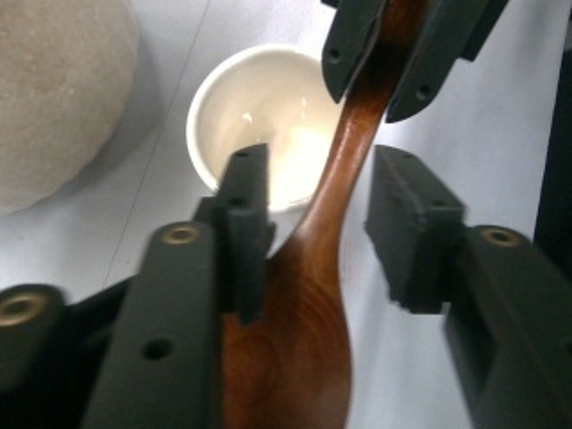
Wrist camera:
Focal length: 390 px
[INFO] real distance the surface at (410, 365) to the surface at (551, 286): 13.1 cm
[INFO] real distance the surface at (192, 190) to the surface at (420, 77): 14.0 cm
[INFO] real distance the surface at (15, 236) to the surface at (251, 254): 18.9 cm
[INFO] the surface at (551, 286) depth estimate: 6.3 cm
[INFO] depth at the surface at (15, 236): 20.8 cm
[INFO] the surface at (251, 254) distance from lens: 7.8 cm
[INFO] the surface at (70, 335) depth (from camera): 6.1 cm
